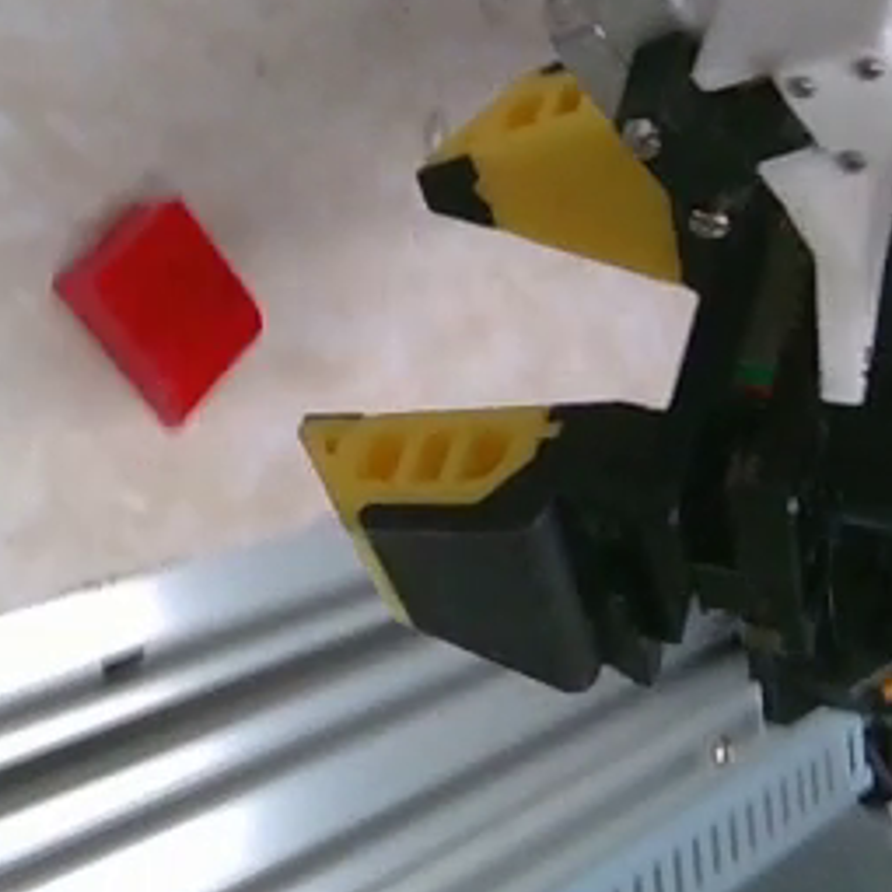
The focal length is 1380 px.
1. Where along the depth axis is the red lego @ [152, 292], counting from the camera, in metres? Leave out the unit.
0.317
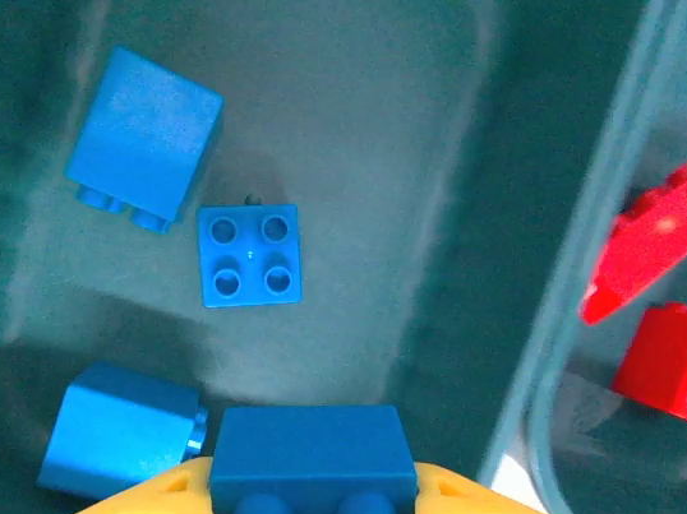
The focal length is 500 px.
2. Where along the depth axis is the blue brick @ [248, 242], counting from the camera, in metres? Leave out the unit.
0.159
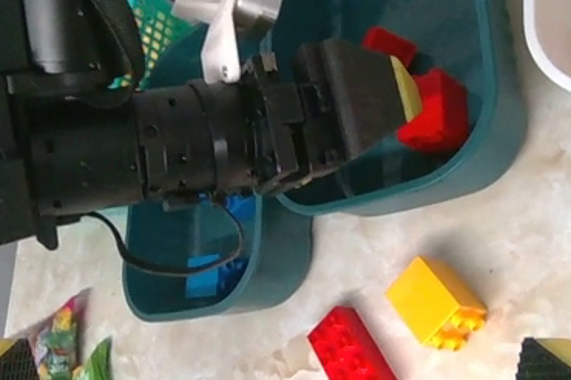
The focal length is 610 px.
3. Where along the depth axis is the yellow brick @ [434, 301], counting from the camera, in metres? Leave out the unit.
0.326
